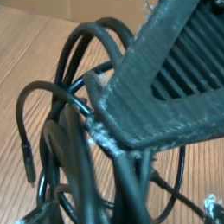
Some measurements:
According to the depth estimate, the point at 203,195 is 466 millimeters from the camera.
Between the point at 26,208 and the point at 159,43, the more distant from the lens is the point at 26,208.
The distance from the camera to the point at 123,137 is 67 millimeters.
